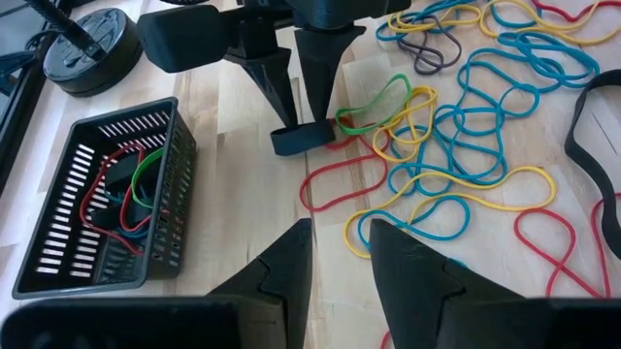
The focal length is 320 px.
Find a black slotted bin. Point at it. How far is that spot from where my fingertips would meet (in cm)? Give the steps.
Where the fingertips would meet: pixel (342, 232), depth ≈ 11.0 cm
Black slotted bin: pixel (79, 262), depth ≈ 26.0 cm
Ahead = object depth - fingertip depth = 26.0 - 11.0 = 15.0 cm
Right of the fingertips ≈ -20.6 cm
Down from the fingertips ≈ 5.2 cm
Distance = √(ahead² + right² + down²) = √(15.0² + (-20.6)² + 5.2²) = 26.0 cm
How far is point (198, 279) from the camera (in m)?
0.246
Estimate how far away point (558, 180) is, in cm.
20.8
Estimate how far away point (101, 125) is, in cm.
28.6
